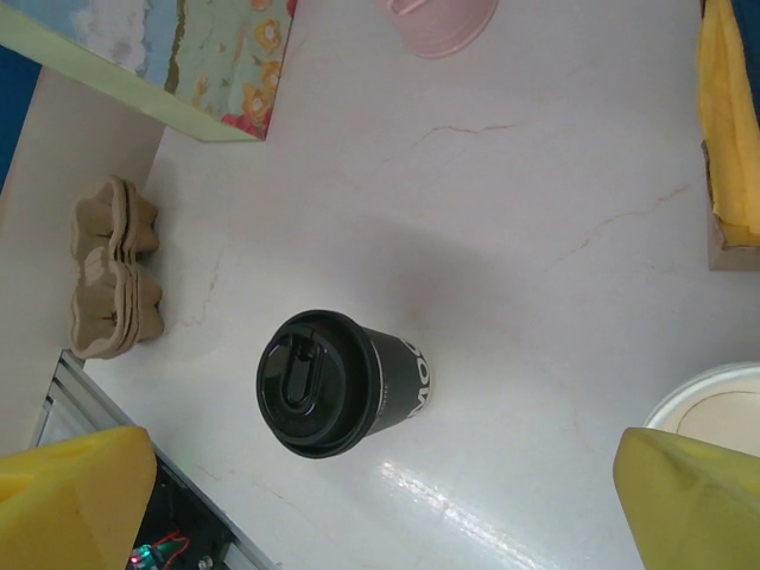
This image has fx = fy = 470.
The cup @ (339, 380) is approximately 4.2 inches in width.
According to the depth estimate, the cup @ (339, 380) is 10.2 inches from the camera.
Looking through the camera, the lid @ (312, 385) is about 10.5 inches away.
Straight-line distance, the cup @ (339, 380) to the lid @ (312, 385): 0.7 inches.
